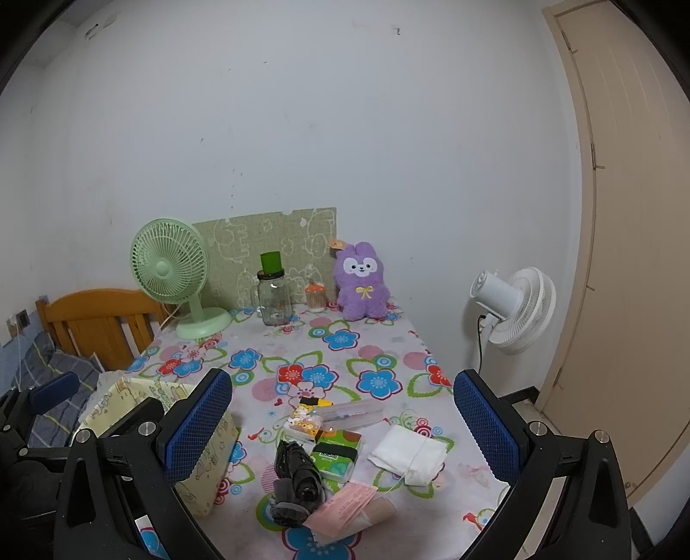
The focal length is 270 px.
**Question:** please estimate depth for the green tissue pack near (337, 456)
I need it in cm. Reply in plain English.
**Answer:** The depth at the green tissue pack near (337, 456) is 28.5 centimeters.

**Question:** Please report how much more distance separates the camera from the cartoon tissue pack near (304, 424) than from the pink packet near (345, 508). I need it in cm. Reply in plain English.
**Answer:** From the viewpoint, the cartoon tissue pack near (304, 424) is farther than the pink packet near (345, 508) by approximately 12.4 centimeters.

**Question:** hey which is further back, the spot at (158, 223) or the spot at (449, 489)
Reply in plain English.
**Answer:** Given the spot at (158, 223) and the spot at (449, 489), the farther one from the lens is the spot at (158, 223).

**Question:** For the black folded umbrella near (298, 471) and the spot at (359, 474), whose distance to the camera is larger? Reply in plain English.
**Answer:** In this photo, of the black folded umbrella near (298, 471) and the spot at (359, 474), the more distant one is the spot at (359, 474).

**Question:** At what distance from the camera does the spot at (190, 297) appear (cm)? Reply in plain English.
**Answer:** From where the picture was taken, the spot at (190, 297) is about 58.3 centimeters away.

**Question:** depth of the spot at (210, 104)
I need it in cm. Reply in plain English.
**Answer:** The distance from the camera to the spot at (210, 104) is 56.4 centimeters.

